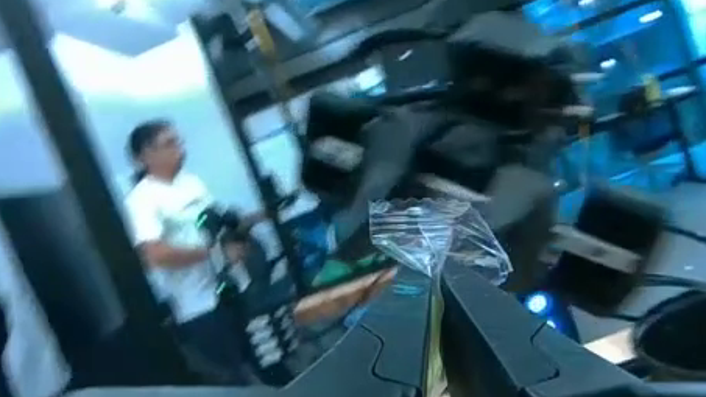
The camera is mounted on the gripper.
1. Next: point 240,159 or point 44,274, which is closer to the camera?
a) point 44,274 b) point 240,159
a
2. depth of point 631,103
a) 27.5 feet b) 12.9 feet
b
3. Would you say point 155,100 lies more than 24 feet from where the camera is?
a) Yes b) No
b
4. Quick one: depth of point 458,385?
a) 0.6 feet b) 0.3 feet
b
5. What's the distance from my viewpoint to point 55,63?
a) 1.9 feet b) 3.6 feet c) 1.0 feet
a
